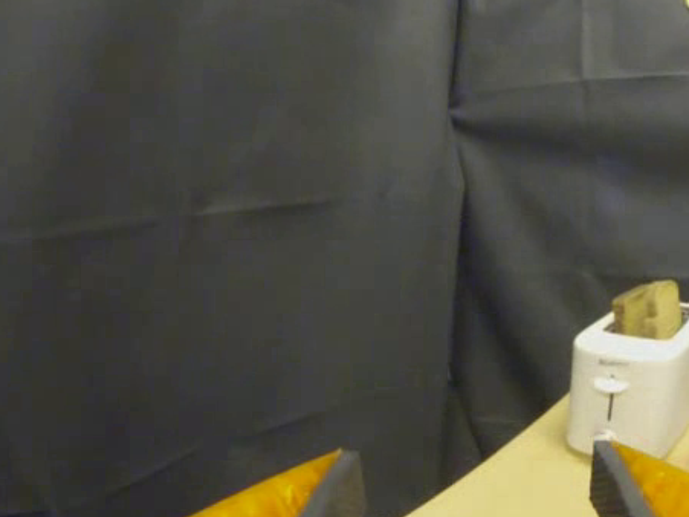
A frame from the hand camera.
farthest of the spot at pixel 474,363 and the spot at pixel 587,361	the spot at pixel 474,363
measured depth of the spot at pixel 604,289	84.9 cm
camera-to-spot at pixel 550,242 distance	91.4 cm
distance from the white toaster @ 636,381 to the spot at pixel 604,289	44.4 cm
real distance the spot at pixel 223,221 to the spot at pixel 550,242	63.1 cm
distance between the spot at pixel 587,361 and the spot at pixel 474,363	57.4 cm
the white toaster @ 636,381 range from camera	45.5 cm
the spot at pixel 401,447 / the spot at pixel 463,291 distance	40.7 cm
